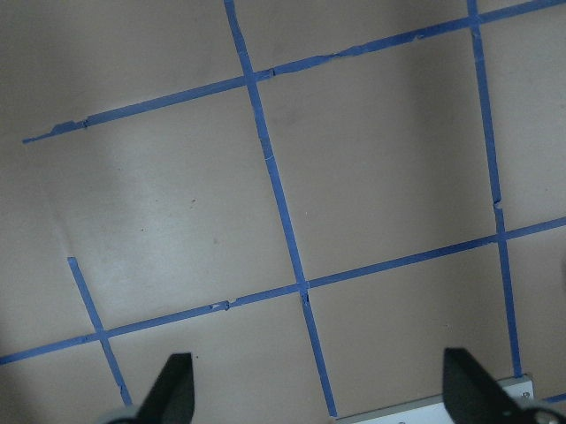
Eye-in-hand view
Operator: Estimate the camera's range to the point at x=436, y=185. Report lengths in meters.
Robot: 0.463 m
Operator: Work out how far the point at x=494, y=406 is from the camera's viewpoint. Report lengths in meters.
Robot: 0.110 m
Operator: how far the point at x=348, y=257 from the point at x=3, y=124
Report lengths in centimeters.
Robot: 40.2 cm
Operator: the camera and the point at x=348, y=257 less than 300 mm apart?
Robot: no
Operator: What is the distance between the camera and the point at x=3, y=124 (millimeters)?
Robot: 433 mm
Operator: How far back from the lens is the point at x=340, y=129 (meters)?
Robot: 0.445 m
